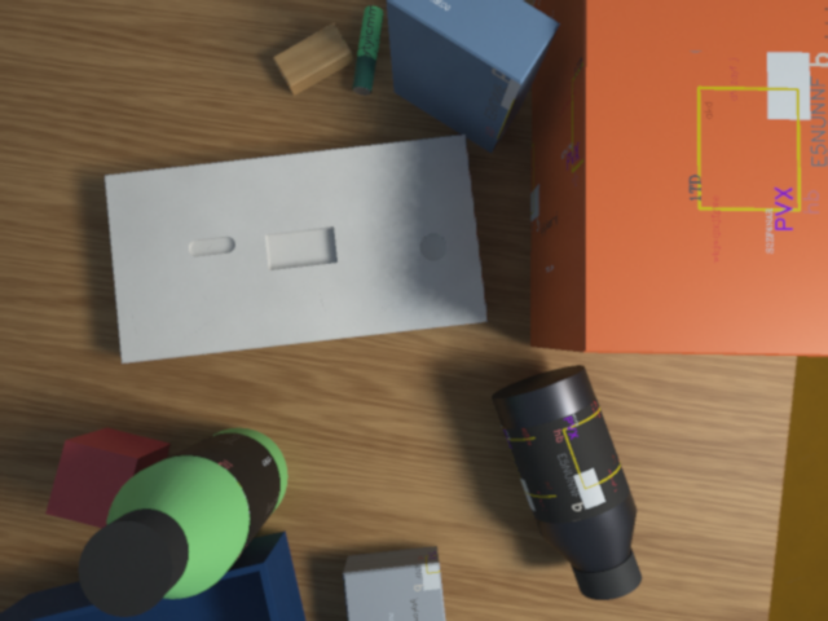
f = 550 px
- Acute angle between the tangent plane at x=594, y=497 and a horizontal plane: 5 degrees
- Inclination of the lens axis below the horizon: 88 degrees
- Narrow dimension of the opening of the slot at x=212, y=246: 8 millimeters
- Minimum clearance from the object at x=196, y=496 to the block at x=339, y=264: 40 millimeters
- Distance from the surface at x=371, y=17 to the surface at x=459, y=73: 86 millimeters
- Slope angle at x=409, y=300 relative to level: 0 degrees
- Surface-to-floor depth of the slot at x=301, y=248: 5 millimeters
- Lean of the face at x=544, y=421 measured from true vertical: 72 degrees
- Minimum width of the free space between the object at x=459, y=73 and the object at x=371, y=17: 11 millimeters
